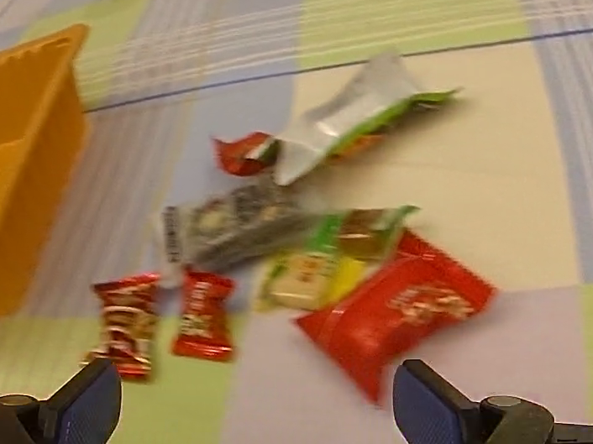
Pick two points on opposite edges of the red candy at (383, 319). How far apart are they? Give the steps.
Physical size: about 6.2 cm
Edges: (336, 361), (453, 259)
Size in pixels = sqrt((453 - 336)^2 + (361 - 259)^2) = 155 px
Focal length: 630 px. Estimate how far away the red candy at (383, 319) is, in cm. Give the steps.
Depth = focal length * physical size / size in pixels = 630 * 6.2 / 155 = 25.2 cm
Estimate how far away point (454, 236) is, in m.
0.275
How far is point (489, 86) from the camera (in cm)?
32.7
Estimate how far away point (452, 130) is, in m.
0.317
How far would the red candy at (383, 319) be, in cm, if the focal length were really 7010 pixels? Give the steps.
Depth = focal length * physical size / size in pixels = 7010 * 6.2 / 155 = 280.4 cm
